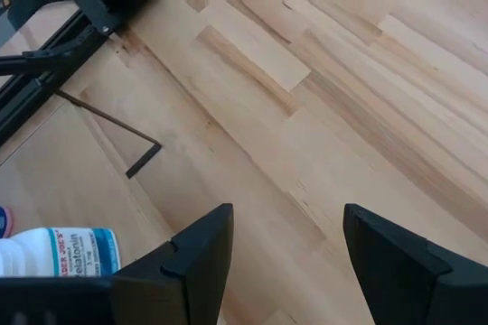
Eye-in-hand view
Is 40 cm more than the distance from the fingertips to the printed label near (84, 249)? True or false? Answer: True.
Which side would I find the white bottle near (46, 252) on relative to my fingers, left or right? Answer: left
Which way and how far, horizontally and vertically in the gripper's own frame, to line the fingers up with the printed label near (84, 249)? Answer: Go 13.2 cm to the left and 6.7 cm down.
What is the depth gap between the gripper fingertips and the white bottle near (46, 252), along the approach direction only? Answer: Estimated 4.6 cm.
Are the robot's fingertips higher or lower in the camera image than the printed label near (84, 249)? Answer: The robot's fingertips are higher in the camera image.
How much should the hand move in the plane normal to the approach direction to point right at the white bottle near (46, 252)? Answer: In gripper coordinates, pointing the fingers straight at the white bottle near (46, 252) calls for a shift of 14.0 cm to the left and 5.3 cm down.
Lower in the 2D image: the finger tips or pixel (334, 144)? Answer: In the 2D image, the finger tips appear lower than pixel (334, 144).
